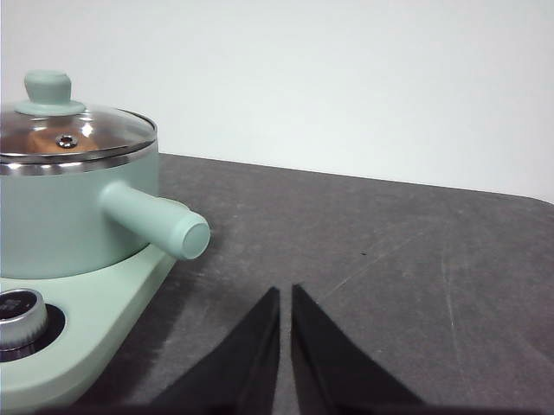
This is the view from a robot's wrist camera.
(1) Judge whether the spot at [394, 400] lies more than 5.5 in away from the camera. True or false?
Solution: False
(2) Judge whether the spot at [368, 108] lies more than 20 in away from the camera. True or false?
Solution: True
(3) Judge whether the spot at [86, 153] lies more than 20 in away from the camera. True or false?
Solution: False
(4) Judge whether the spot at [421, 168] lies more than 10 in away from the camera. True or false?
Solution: True
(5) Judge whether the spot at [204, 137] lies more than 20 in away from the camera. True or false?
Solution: True
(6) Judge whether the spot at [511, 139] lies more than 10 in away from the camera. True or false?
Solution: True
